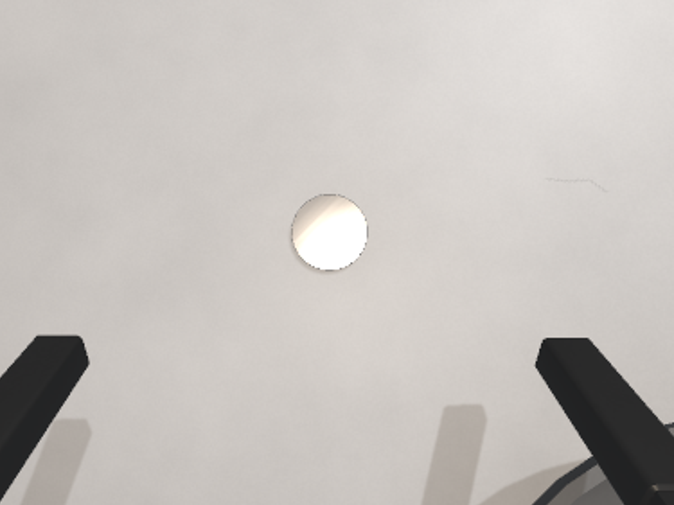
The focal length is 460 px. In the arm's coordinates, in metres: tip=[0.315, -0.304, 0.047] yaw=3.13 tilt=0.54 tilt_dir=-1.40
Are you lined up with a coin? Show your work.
Coin: at (329, 232)
Where the gripper would land: (325, 331)
Offset right in the picture ~ 0.001 m
Offset up in the picture ~ 0.028 m
Picture right, in the arm's axes = (cos(yaw), sin(yaw)) = (cos(3.13), sin(3.13)) = (-1.000, 0.012)
Picture up, in the arm's axes = (-sin(yaw), cos(yaw)) = (-0.012, -1.000)
Move = offset right * picture right + offset up * picture up = 0.001 * (-1.000, 0.012) + 0.028 * (-0.012, -1.000) = (-0.001, -0.028) m
Goal = tip + move = (0.315, -0.304) + (-0.001, -0.028) = (0.314, -0.332) m
Distance to move = sqrt((-0.001)**2 + (-0.028)**2) = 0.028 m
Lined up (within 0.02 m)? 0.028 >= 0.02, so no
